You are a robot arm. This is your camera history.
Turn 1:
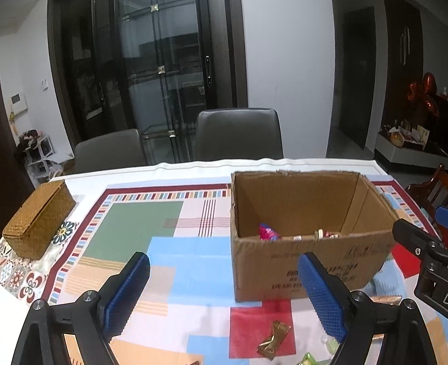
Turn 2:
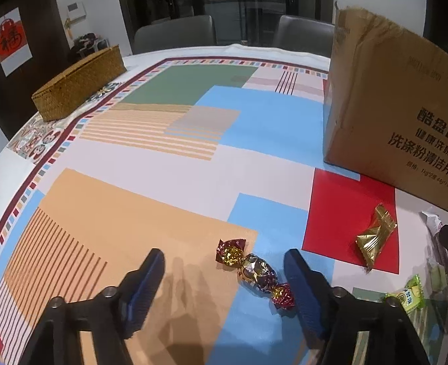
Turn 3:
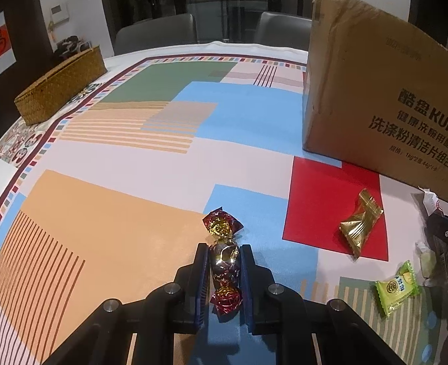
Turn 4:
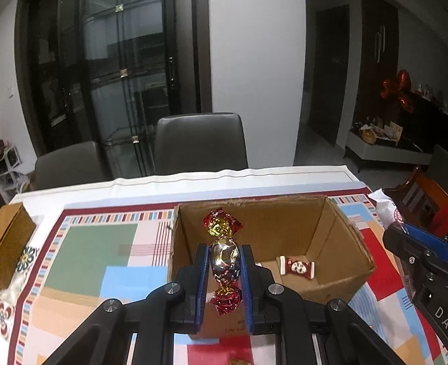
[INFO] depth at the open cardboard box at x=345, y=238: 241 mm
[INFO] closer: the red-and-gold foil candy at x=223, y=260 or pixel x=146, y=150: the red-and-gold foil candy at x=223, y=260
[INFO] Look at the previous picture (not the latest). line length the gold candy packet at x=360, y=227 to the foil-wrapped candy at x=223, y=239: 104 mm
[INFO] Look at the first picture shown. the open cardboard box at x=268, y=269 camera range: 221 mm
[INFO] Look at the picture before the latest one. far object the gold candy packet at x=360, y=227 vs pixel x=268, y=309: the gold candy packet at x=360, y=227
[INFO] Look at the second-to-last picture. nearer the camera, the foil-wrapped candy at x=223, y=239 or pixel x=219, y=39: the foil-wrapped candy at x=223, y=239
